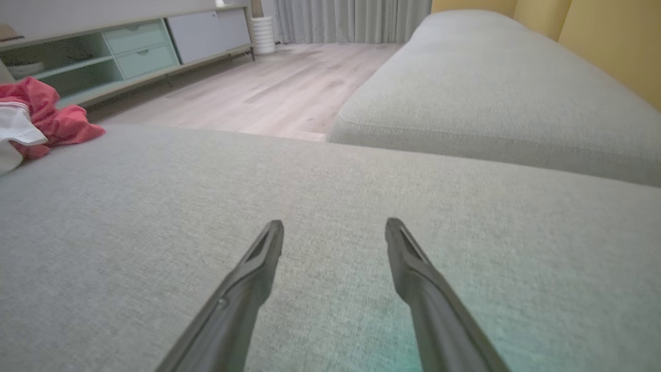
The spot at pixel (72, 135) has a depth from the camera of 13.6 inches.
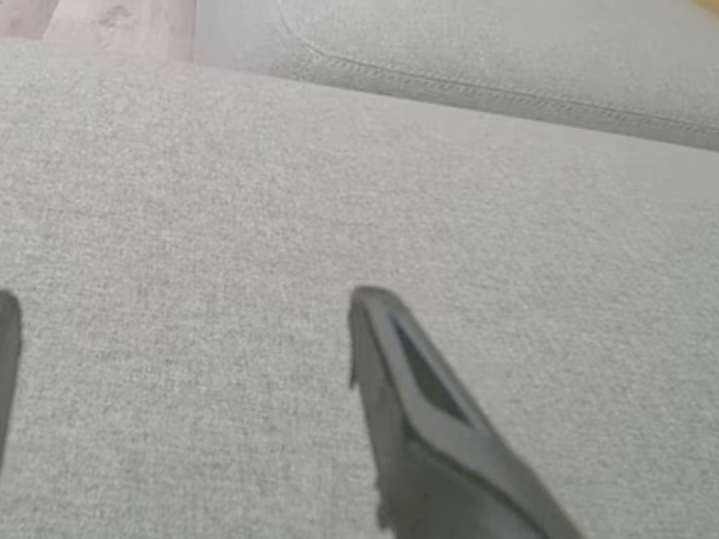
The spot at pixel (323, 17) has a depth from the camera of 26.7 inches.
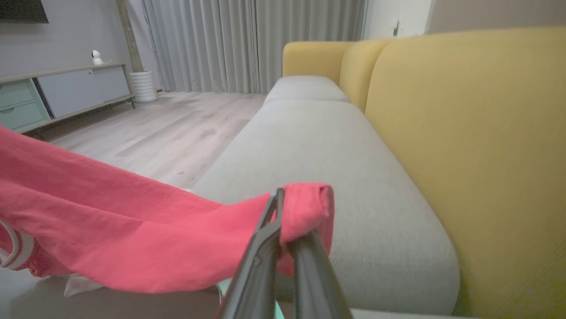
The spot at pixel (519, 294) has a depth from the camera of 12.3 inches.
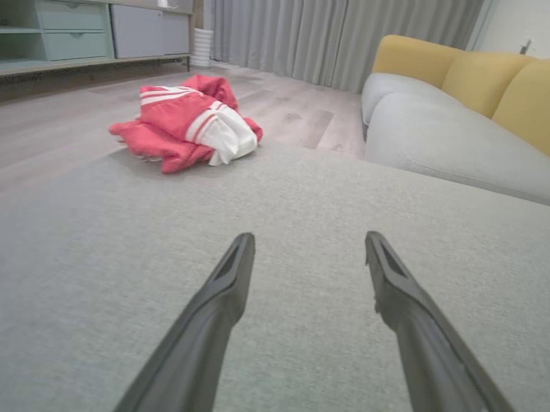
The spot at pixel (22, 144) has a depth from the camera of 45.2 inches.
